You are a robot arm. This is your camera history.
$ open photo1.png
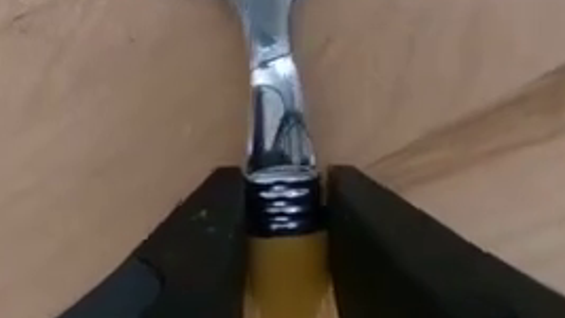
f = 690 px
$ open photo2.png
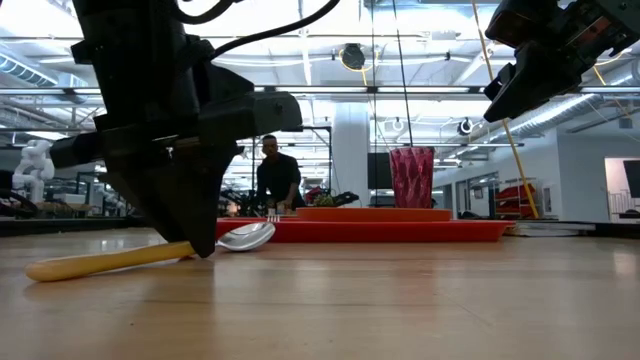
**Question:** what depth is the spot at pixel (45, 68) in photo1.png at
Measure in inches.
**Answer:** 4.3

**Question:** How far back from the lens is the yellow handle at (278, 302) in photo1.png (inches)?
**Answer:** 4.0

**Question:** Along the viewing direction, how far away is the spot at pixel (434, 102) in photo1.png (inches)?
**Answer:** 4.6

